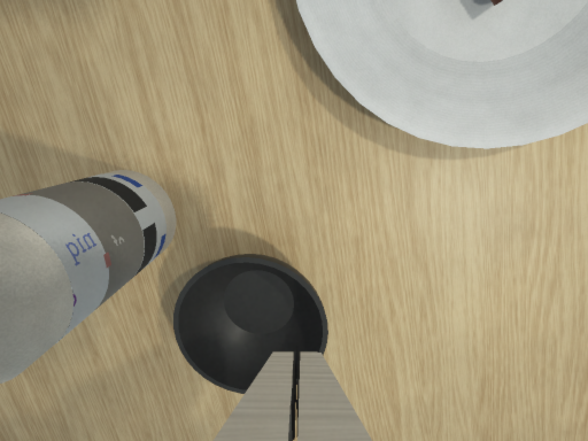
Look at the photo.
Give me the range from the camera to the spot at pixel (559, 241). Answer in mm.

Approximately 211 millimetres.

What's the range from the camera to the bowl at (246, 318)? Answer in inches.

I'd estimate 9.2 inches.

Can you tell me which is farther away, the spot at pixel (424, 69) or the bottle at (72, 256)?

The spot at pixel (424, 69), by depth.

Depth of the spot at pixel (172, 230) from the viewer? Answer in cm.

22.0 centimetres or so.

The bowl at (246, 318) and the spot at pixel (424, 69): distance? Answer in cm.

Around 18.1 centimetres.

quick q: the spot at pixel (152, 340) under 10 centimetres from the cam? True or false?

False

